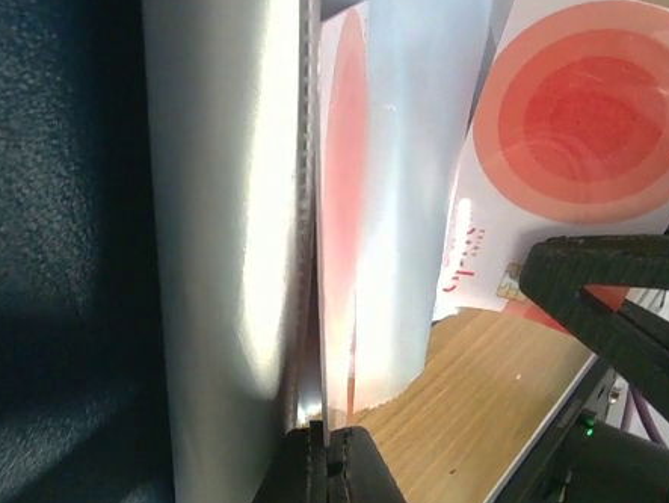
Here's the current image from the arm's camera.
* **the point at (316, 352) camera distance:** 10 cm.
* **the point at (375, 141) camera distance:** 12 cm.
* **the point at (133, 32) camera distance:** 8 cm.
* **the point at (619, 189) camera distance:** 15 cm.
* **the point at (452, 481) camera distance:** 24 cm.
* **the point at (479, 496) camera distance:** 28 cm.
